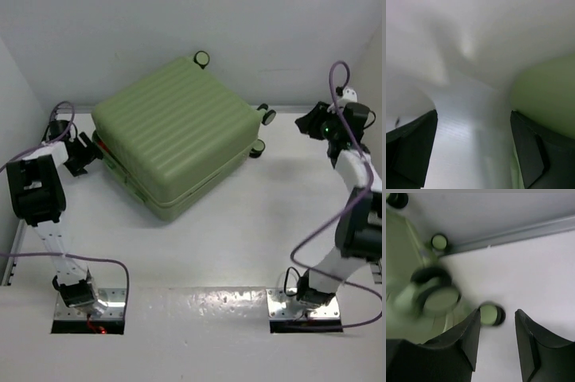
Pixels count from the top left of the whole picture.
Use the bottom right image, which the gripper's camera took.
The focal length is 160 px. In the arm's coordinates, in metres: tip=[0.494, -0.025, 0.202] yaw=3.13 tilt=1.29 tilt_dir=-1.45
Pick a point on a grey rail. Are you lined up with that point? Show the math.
Grey rail: at (549, 226)
Going straight down, the gripper lands at: (539, 334)
Gap right in the picture ~ 0.055 m
Gap up in the picture ~ 0.272 m
Picture right, in the arm's axes = (cos(yaw), sin(yaw)) = (cos(3.13), sin(3.13)) = (-1.000, 0.012)
Picture up, in the arm's axes = (-sin(yaw), cos(yaw)) = (-0.012, -1.000)
Move = gap right * picture right + gap up * picture up = 0.055 * (-1.000, 0.012) + 0.272 * (-0.012, -1.000) = (-0.058, -0.271) m
New position = tip + move = (0.494, -0.025) + (-0.058, -0.271) = (0.436, -0.296) m
Distance to move = sqrt((-0.058)**2 + (-0.271)**2) = 0.277 m
Lined up (within 0.02 m)? 0.277 >= 0.02, so no
